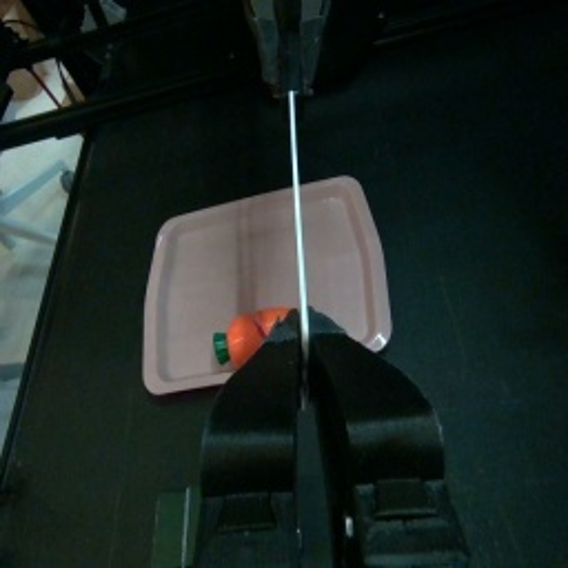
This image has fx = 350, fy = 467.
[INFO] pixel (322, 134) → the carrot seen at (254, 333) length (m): 0.23
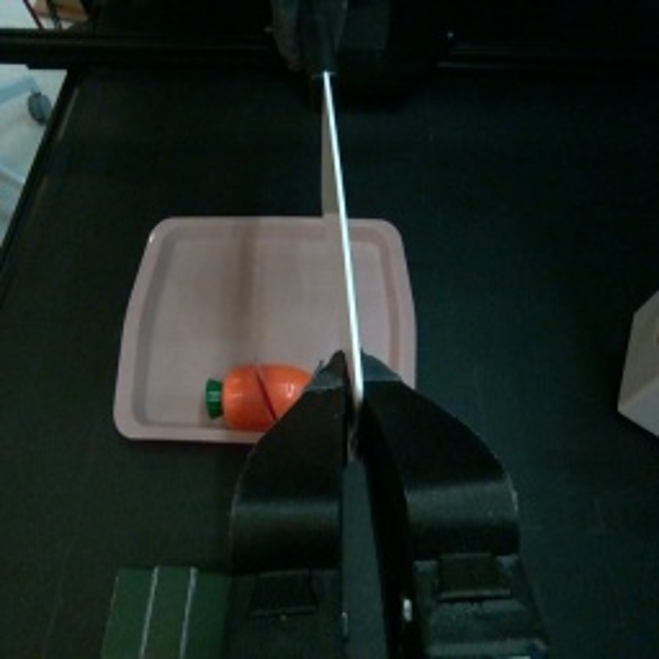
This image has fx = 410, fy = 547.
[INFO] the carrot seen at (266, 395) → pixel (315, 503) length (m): 0.21
